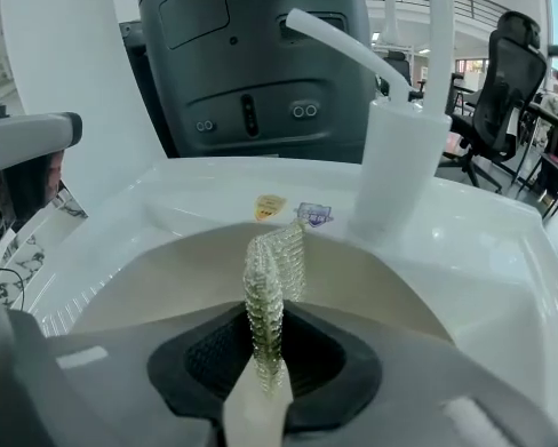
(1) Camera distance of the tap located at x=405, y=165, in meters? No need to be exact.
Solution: Approximately 0.09 meters.
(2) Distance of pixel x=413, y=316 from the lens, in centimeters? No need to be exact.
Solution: Approximately 10 centimeters.
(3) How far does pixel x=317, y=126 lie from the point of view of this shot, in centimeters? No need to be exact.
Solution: Approximately 32 centimeters.
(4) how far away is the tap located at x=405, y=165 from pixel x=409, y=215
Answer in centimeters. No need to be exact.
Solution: Approximately 5 centimeters.
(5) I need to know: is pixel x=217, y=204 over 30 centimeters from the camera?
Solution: No.
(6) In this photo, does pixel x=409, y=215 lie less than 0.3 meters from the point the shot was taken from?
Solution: Yes.
